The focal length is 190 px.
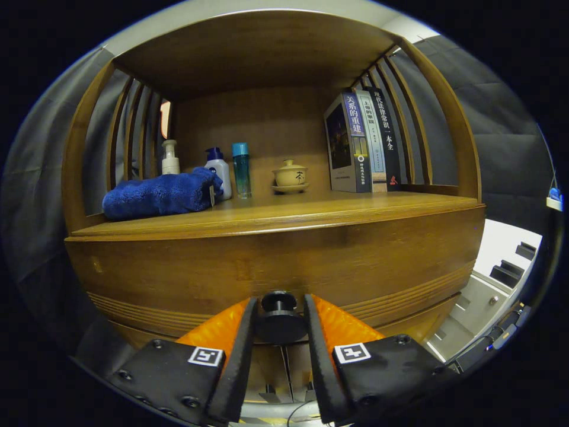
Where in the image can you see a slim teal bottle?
(240, 168)

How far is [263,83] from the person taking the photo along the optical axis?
42.5 centimetres

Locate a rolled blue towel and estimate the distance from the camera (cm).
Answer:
(158,194), 20.1 cm

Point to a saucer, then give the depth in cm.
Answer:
(290,189), 42.1 cm

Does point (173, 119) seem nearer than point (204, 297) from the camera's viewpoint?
No

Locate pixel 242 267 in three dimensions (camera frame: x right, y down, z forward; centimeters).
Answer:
(-3.2, 4.6, 14.0)

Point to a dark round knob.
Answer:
[278,312]

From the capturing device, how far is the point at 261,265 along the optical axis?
0.461 feet

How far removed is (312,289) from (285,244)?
51 millimetres

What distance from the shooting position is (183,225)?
0.458 feet

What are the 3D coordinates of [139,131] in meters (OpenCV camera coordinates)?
(-0.299, -0.202, 0.282)

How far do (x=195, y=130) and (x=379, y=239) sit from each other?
1.728 feet

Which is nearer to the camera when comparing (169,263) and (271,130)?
(169,263)

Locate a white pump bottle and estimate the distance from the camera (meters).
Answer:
[170, 158], 0.379 meters

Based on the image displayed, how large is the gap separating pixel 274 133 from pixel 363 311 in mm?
486

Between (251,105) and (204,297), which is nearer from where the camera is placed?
(204,297)

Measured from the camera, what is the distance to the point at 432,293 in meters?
0.155

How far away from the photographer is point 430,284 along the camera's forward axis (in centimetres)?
15.4

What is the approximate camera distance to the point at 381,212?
5.67 inches

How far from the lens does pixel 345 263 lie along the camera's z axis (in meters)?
0.144

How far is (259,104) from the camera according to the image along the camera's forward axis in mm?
454

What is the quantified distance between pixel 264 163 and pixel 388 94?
36.4cm
